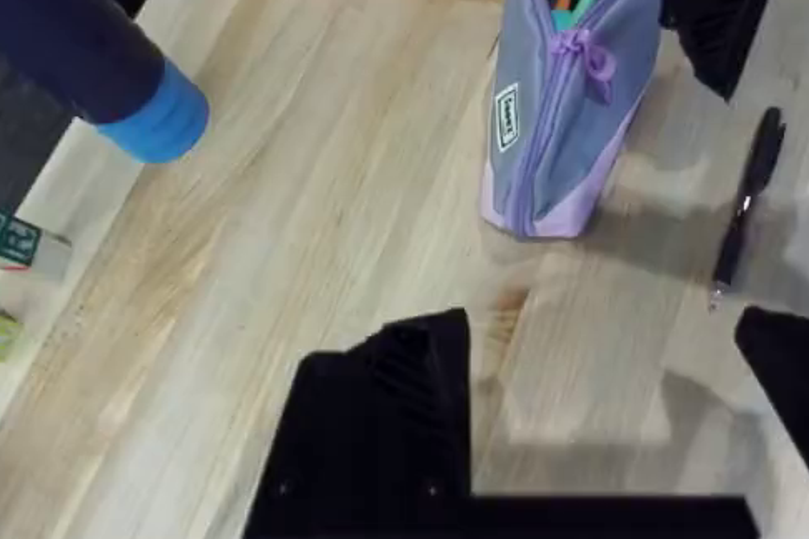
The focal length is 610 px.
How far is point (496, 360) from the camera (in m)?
0.384
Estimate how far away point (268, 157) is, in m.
0.460
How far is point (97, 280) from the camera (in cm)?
45.1
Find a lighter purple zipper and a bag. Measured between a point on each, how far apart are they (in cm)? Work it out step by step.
Lighter purple zipper: pixel (521, 198), depth ≈ 36.2 cm
Bag: pixel (576, 70), depth ≈ 33.5 cm
Gap in the image plane ≈ 7.3 cm
Depth gap = 36.2 - 33.5 = 2.7 cm
Total distance = √(gap in the image plane² + depth gap²) = √(7.3² + 2.7²) = 7.8 cm
